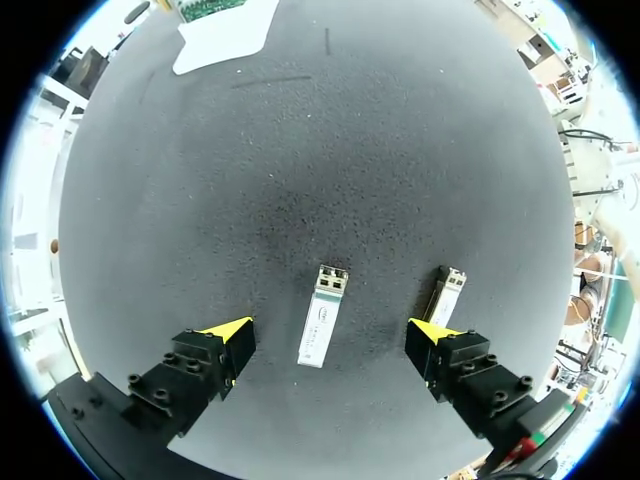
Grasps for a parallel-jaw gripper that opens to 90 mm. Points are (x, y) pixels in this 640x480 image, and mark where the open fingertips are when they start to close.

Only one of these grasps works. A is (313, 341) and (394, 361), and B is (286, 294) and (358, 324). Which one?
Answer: B

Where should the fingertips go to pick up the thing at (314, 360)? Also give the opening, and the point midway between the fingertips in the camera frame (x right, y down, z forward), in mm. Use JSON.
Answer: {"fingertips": [[285, 312], [353, 326]], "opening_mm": 37, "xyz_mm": [-5, 39, 104]}

